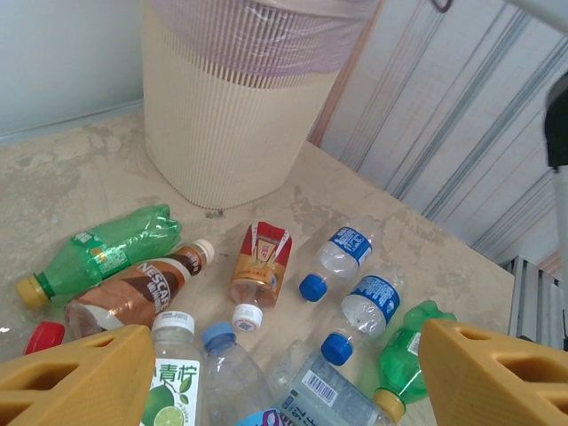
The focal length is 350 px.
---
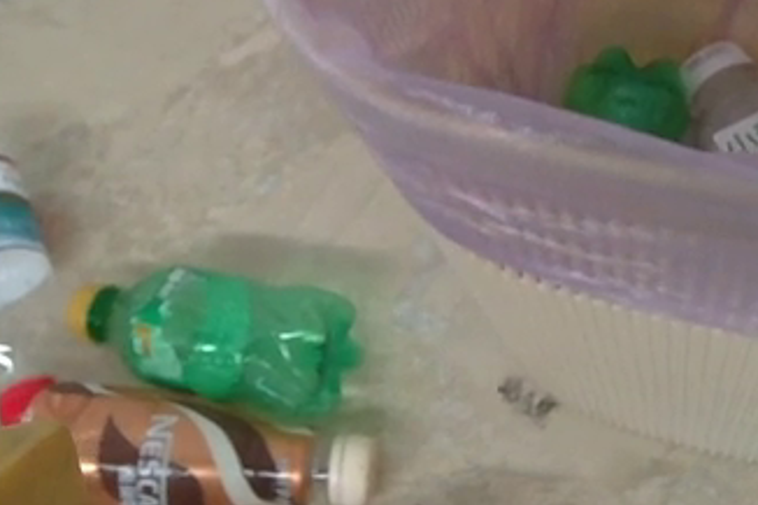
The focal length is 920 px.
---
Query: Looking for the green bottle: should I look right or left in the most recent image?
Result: left
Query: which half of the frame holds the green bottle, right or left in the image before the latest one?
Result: left
